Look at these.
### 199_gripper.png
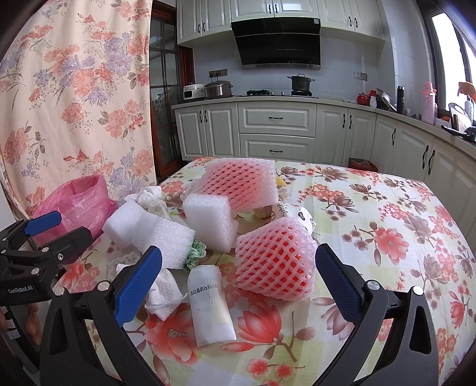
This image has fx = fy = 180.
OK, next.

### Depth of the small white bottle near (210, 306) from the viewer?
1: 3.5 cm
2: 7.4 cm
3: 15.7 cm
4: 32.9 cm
3

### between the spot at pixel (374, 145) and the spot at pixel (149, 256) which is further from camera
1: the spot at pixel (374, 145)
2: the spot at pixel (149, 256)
1

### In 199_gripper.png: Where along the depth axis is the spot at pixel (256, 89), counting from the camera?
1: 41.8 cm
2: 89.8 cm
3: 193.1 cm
3

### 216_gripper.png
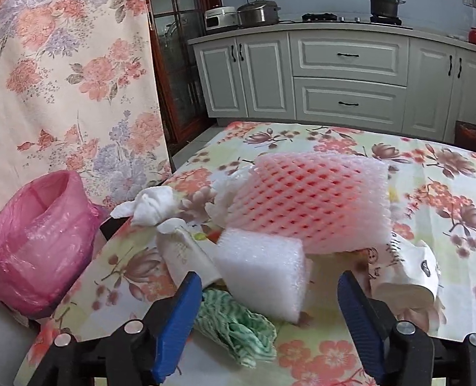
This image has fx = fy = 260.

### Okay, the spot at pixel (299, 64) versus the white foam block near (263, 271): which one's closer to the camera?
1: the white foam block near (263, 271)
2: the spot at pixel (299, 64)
1

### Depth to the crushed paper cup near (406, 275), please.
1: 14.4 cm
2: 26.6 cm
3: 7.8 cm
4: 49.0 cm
1

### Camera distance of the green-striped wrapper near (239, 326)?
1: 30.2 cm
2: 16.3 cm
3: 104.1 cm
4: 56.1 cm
2

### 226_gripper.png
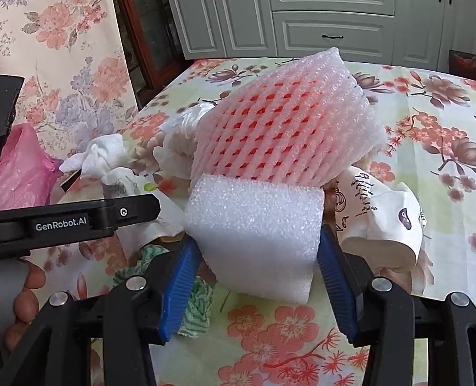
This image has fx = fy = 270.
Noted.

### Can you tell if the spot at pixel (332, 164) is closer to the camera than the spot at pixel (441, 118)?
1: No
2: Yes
2

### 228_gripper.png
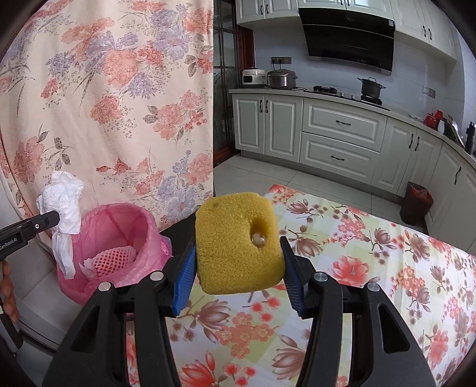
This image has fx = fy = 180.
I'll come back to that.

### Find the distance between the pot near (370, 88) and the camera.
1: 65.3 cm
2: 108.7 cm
2

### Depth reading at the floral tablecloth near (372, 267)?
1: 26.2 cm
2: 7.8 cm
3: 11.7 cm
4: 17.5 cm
1

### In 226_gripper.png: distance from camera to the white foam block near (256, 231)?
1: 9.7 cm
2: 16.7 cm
1

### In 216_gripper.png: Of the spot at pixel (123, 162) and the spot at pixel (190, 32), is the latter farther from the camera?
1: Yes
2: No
1

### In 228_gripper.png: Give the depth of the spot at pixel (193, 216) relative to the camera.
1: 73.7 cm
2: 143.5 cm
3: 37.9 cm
1

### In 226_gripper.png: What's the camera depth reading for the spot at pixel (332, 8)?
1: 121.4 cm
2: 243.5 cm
1

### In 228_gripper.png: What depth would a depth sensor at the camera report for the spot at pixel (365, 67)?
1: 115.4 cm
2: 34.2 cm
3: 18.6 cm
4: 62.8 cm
1

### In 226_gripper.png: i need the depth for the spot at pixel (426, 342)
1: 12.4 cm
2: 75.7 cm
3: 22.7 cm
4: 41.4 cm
1

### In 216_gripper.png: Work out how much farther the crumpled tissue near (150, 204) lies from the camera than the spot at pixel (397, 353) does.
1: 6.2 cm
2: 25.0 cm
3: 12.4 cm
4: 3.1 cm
2

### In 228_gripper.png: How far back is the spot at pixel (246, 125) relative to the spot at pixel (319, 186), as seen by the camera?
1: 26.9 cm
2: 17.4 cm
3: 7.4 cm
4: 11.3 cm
1

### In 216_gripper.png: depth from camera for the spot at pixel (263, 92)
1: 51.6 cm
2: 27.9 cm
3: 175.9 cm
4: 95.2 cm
3

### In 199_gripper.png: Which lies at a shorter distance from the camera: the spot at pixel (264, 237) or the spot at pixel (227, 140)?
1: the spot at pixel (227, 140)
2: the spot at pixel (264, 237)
2

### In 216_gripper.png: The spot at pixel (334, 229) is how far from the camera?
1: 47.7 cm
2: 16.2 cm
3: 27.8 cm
2

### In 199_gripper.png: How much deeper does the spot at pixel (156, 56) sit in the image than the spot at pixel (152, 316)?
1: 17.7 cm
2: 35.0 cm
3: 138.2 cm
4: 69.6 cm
3

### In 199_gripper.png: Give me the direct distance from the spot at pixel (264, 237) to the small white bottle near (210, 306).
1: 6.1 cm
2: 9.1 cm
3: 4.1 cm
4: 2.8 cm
2

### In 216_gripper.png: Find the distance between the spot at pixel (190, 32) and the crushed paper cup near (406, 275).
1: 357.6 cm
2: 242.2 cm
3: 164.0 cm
2

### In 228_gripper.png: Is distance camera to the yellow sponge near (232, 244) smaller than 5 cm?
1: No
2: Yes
1

